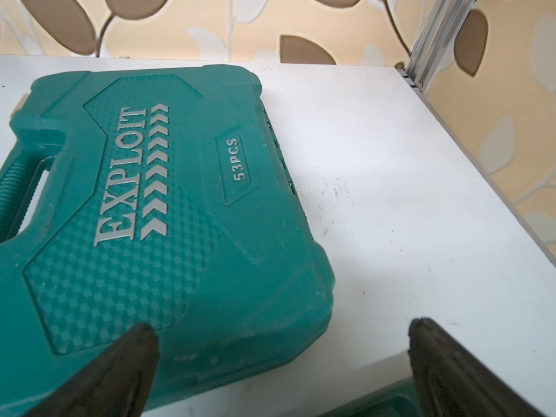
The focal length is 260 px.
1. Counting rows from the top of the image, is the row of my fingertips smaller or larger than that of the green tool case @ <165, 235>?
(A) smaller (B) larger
B
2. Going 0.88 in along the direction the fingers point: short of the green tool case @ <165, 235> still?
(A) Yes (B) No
A
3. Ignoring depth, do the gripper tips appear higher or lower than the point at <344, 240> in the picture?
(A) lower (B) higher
A
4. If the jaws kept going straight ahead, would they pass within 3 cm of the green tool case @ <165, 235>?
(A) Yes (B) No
B
